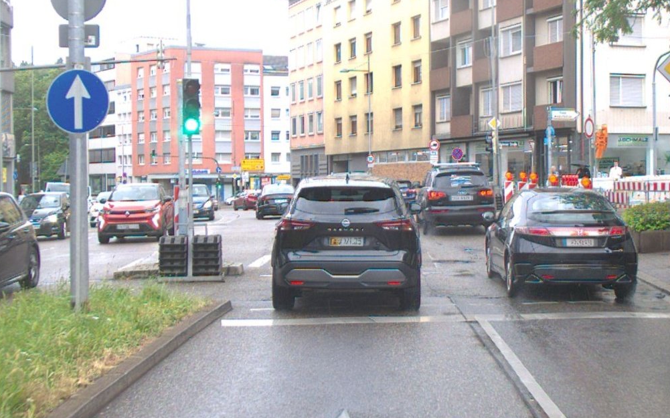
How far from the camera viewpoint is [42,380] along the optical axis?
694cm

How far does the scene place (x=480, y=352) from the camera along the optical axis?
32.8 feet

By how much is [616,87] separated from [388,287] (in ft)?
145

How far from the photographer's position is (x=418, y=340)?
1076cm

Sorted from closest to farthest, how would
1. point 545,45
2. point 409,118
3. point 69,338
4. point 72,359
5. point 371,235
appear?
point 72,359 → point 69,338 → point 371,235 → point 545,45 → point 409,118

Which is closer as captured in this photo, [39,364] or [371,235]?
[39,364]

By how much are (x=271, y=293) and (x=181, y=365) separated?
5.94 meters

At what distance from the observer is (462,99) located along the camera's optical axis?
64.9 meters

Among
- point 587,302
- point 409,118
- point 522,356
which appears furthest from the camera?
point 409,118

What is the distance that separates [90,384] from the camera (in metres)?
7.67

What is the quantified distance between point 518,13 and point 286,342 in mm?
48841

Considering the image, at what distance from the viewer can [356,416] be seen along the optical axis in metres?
7.20

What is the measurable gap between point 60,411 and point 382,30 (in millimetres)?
70010

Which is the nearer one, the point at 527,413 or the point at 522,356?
the point at 527,413

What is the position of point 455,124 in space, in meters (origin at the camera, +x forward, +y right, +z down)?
(64.31, 7.19, -4.80)

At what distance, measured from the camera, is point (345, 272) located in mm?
12378

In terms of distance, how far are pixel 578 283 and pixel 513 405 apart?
22.9 feet

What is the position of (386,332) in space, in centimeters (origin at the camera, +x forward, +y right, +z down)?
(1132, 54, 123)

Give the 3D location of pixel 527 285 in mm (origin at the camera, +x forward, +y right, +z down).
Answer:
(14218, 2533, 965)

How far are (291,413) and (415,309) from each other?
572cm

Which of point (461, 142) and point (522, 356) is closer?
point (522, 356)

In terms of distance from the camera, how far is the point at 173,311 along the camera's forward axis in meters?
11.4

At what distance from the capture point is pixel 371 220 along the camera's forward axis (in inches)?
488
